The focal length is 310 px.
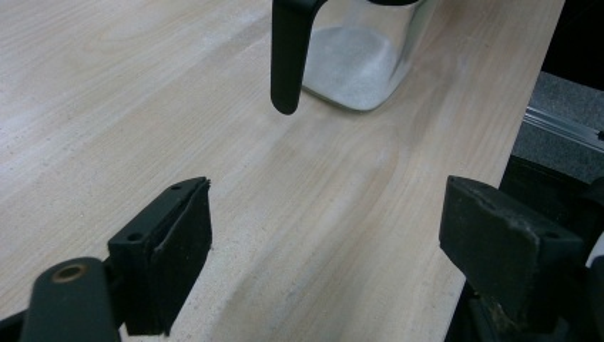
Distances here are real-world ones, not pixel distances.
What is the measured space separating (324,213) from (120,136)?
0.12m

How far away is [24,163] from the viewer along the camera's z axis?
0.506 feet

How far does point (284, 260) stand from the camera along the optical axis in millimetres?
135

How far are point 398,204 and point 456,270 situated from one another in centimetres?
3.8

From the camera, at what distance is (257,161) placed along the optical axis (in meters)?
0.16

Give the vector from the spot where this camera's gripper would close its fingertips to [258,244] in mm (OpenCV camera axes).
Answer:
(-29, 25, 25)

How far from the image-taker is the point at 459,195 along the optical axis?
89 millimetres

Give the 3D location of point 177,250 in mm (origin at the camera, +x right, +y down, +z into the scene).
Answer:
(-30, 19, 74)

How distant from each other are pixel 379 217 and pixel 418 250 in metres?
0.02

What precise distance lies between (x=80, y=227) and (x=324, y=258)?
0.361ft

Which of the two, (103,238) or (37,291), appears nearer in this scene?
(37,291)

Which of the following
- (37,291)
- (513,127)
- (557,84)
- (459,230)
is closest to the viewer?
(37,291)

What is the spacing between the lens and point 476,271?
0.270ft

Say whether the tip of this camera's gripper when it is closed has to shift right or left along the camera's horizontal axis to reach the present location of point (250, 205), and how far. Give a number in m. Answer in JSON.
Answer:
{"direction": "left", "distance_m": 0.035}

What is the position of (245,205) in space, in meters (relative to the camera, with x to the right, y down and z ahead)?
(-0.027, 0.017, 0.148)

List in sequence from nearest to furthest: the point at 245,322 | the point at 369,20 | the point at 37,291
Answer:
the point at 37,291
the point at 245,322
the point at 369,20

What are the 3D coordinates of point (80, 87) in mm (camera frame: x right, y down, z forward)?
(-134, -50, 185)

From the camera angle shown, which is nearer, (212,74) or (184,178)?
(184,178)

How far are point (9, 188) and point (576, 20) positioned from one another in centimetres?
120.4

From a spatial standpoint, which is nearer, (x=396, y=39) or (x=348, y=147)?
(x=396, y=39)

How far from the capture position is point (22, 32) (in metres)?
0.21

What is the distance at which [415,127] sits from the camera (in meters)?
0.18

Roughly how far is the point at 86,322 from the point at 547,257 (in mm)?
86

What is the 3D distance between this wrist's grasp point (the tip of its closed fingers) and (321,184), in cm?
4.3

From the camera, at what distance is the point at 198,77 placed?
0.640ft

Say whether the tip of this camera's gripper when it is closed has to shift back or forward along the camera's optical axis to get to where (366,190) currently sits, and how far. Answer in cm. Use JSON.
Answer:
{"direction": "forward", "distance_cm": 4.3}

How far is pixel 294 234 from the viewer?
14.2 centimetres
